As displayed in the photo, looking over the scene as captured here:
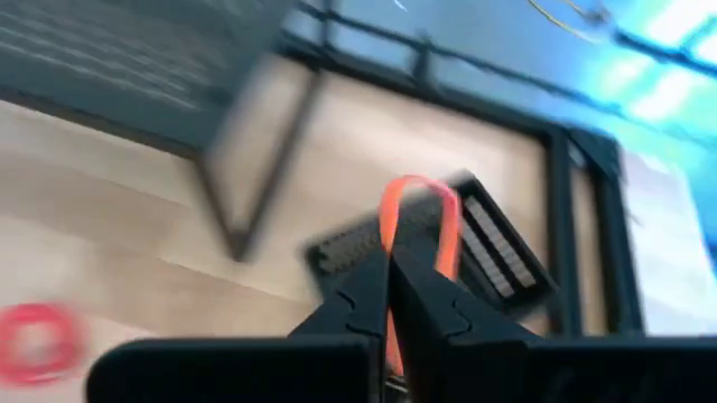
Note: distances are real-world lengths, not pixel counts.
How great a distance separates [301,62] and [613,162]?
0.35 metres

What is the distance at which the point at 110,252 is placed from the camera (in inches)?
10.41

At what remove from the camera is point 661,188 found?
40.1cm

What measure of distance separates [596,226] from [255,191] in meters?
0.33

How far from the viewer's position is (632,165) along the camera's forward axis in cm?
40.7

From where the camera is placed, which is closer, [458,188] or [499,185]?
[458,188]

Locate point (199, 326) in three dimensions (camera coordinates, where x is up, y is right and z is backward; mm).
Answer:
(-88, -109, -252)

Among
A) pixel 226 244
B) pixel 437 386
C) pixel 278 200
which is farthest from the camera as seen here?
pixel 278 200

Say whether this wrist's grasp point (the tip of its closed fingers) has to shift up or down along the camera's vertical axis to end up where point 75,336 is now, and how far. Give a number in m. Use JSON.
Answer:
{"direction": "down", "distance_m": 0.071}

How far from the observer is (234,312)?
26.1cm

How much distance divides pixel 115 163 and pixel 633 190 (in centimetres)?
50.5

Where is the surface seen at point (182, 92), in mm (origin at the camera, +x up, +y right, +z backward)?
(45, -73, -152)

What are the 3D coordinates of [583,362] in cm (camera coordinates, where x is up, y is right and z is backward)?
(-1.6, 2.2, -3.4)

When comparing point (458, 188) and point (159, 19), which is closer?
point (159, 19)

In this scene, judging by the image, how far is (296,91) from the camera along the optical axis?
374 mm

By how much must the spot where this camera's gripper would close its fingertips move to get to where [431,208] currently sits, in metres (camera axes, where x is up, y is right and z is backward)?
(0.011, 0.053, -0.196)

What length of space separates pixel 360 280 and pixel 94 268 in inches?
10.26

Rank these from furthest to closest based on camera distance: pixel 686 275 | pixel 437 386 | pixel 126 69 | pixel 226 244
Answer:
pixel 686 275, pixel 226 244, pixel 126 69, pixel 437 386

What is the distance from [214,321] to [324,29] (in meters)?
0.31

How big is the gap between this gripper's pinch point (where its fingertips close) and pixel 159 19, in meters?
0.16

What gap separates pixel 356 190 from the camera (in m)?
0.33

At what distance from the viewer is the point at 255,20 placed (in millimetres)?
180

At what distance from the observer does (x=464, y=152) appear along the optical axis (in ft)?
1.24

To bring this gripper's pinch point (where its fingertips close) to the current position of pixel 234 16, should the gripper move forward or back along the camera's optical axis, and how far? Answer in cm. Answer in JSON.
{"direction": "forward", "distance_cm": 7.0}

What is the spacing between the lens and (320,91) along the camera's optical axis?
378 millimetres

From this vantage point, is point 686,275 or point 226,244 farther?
point 686,275

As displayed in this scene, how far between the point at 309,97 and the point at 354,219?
0.463ft
